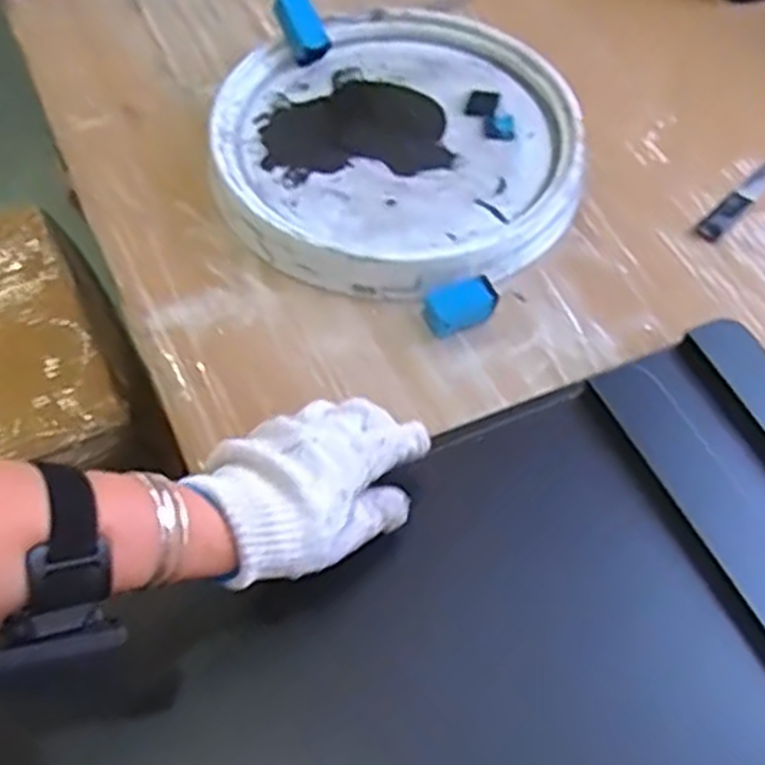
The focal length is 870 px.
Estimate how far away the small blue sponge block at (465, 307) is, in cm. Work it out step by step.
Edge pixels: (424, 319), (497, 292)
Actual span ≈ 5.6 cm
Span in the image = √((497 - 424)² + (319 - 292)²) = 78 px
Distance from the camera = focal length × actual span / span in the image = 870 × 5.6 / 78 = 62.5 cm
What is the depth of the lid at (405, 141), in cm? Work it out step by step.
Edge pixels: (207, 146), (586, 146)
Actual span ≈ 30.6 cm
Span in the image = 586 - 207 = 379 px
Distance from the camera = focal length × actual span / span in the image = 870 × 30.6 / 379 = 70.2 cm
